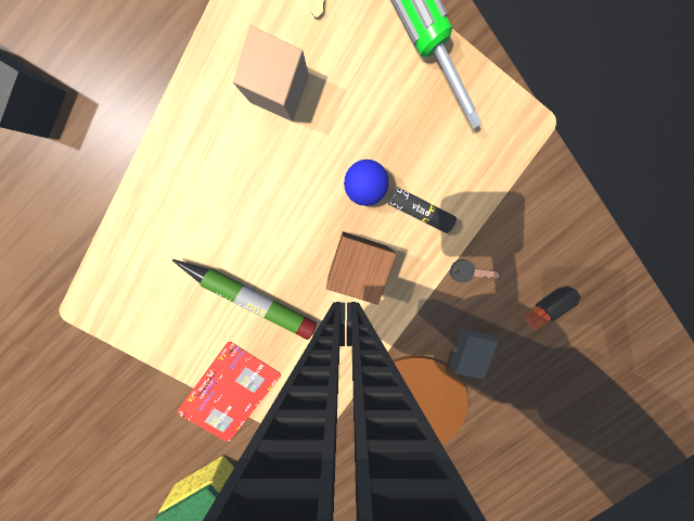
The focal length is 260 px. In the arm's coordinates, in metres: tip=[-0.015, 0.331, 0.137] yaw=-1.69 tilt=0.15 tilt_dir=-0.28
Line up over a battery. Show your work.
Battery: at (422, 210)
Going straight down, the gripper lands at: (344, 287)
Error right in the image ≈ 0.056 m
Error up in the image ≈ 0.051 m
Image right, in the arm's axes = (cos(yaw), sin(yaw)) = (cos(-1.69), sin(-1.69)) = (-0.119, -0.993)
Image up, in the arm's axes = (-sin(yaw), cos(yaw)) = (0.993, -0.119)
Move = error right × image right + error up × image up = 0.056 × (-0.119, -0.993) + 0.051 × (0.993, -0.119) = (0.044, -0.062) m
Goal = tip + move = (-0.015, 0.331) + (0.044, -0.062) = (0.029, 0.269) m
Distance to move = √(0.044² + (-0.062)²) = 0.076 m
Lined up before the move (within 0.02 m)? 0.076 ≥ 0.02, so no
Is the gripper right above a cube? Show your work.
Cube: at (360, 268)
Going straight down, the gripper lands at: (344, 287)
Error right in the image ≈ 0.010 m
Error up in the image ≈ 0.013 m
Image right, in the arm's axes = (cos(yaw), sin(yaw)) = (cos(-1.69), sin(-1.69)) = (-0.119, -0.993)
Image up, in the arm's axes = (-sin(yaw), cos(yaw)) = (0.993, -0.119)
Move = error right × image right + error up × image up = 0.010 × (-0.119, -0.993) + 0.013 × (0.993, -0.119) = (0.012, -0.011) m
Goal = tip + move = (-0.015, 0.331) + (0.012, -0.011) = (-0.003, 0.320) m
Distance to move = √(0.012² + (-0.011)²) = 0.016 m
Lined up (within 0.02 m)? 0.016 < 0.02, so yes
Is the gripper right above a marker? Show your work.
Marker: at (249, 300)
Going straight down, the gripper lands at: (344, 287)
Error right in the image ≈ -0.071 m
Error up in the image ≈ -0.017 m
Image right, in the arm's axes = (cos(yaw), sin(yaw)) = (cos(-1.69), sin(-1.69)) = (-0.119, -0.993)
Image up, in the arm's axes = (-sin(yaw), cos(yaw)) = (0.993, -0.119)
Move = error right × image right + error up × image up = -0.071 × (-0.119, -0.993) + (-0.017) × (0.993, -0.119) = (-0.008, 0.073) m
Goal = tip + move = (-0.015, 0.331) + (-0.008, 0.073) = (-0.023, 0.404) m
Distance to move = √((-0.008)² + 0.073²) = 0.073 m
Lined up (within 0.02 m)? 0.073 ≥ 0.02, so no
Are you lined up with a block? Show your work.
Block: at (473, 354)
Going straight down, the gripper lands at: (344, 287)
Error right in the image ≈ 0.106 m
Error up in the image ≈ -0.065 m
Image right, in the arm's axes = (cos(yaw), sin(yaw)) = (cos(-1.69), sin(-1.69)) = (-0.119, -0.993)
Image up, in the arm's axes = (-sin(yaw), cos(yaw)) = (0.993, -0.119)
Move = error right × image right + error up × image up = 0.106 × (-0.119, -0.993) + (-0.065) × (0.993, -0.119) = (-0.077, -0.098) m
Goal = tip + move = (-0.015, 0.331) + (-0.077, -0.098) = (-0.092, 0.233) m
Distance to move = √((-0.077)² + (-0.098)²) = 0.125 m
Lined up (within 0.02 m)? 0.125 ≥ 0.02, so no
